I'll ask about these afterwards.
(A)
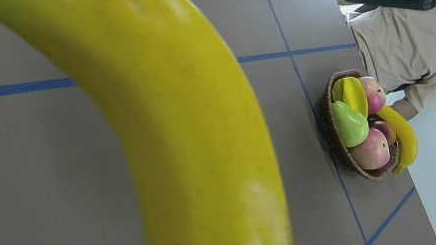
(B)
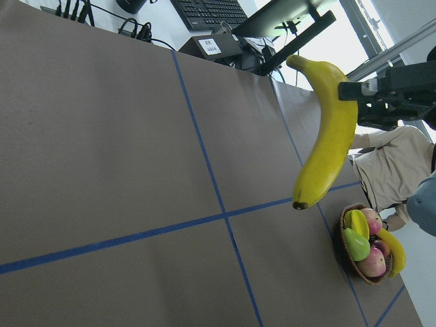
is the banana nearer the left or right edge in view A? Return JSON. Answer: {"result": "left"}
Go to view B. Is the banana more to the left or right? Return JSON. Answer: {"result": "right"}
